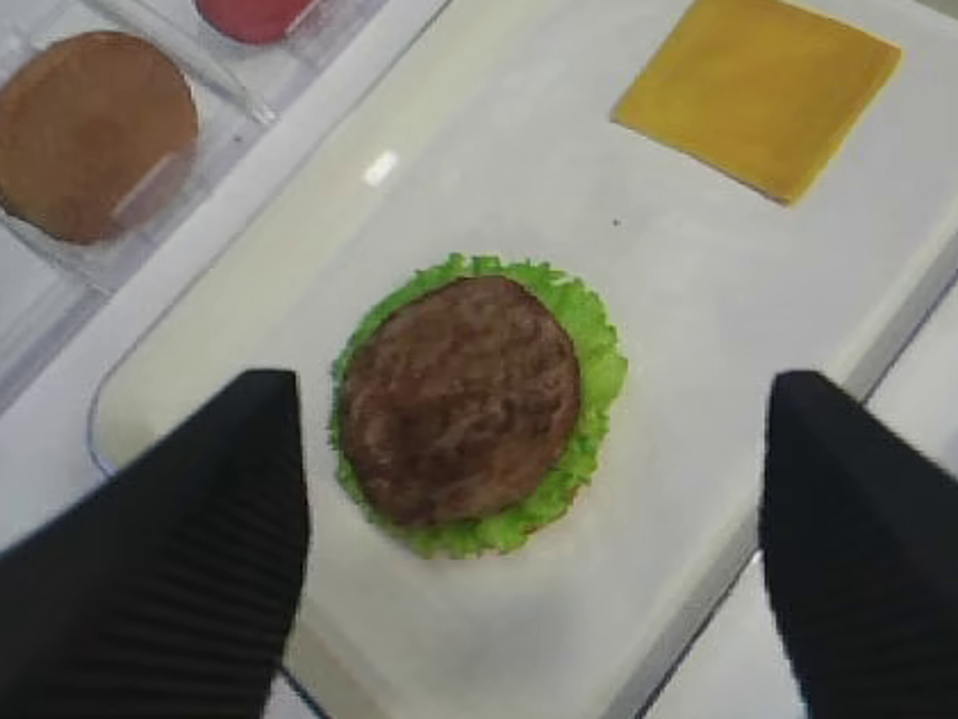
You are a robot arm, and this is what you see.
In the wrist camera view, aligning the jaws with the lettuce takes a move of 1.4 centimetres left and 18.4 centimetres down.
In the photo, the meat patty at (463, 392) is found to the left of the gripper.
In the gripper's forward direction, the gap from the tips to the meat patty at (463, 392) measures 24.0 centimetres.
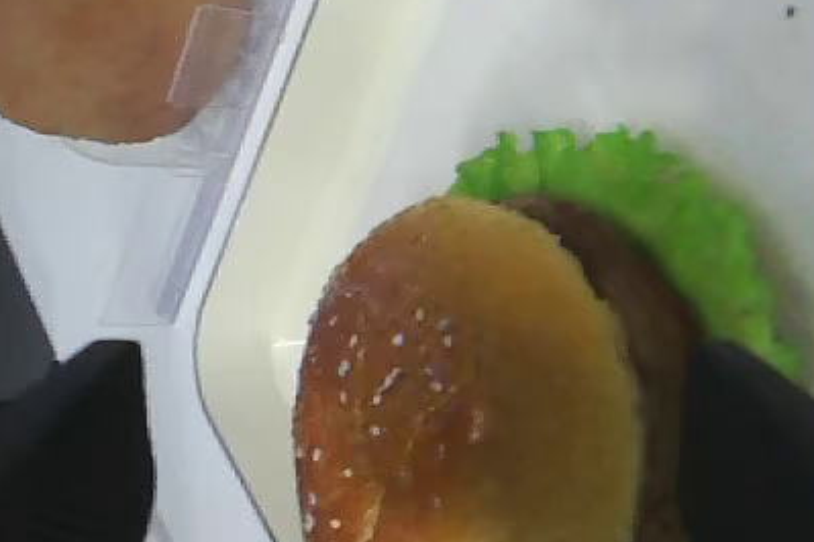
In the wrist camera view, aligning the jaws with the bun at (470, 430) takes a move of 0.9 centimetres right and 3.4 centimetres down.
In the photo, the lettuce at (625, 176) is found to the right of the gripper.
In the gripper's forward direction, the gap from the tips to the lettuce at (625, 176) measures 9.6 centimetres.
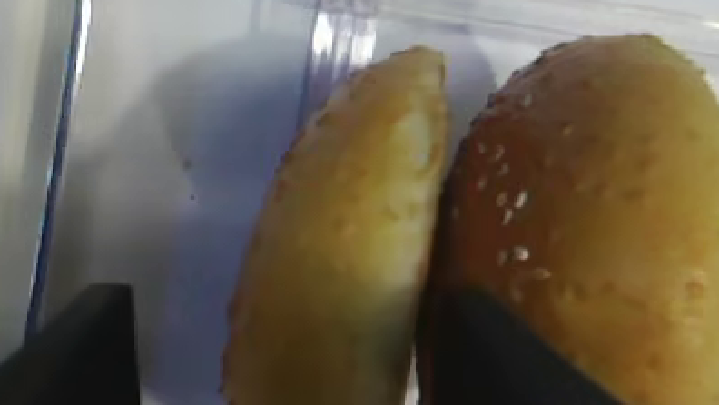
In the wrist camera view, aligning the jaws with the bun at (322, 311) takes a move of 0.5 centimetres right and 0.1 centimetres up.
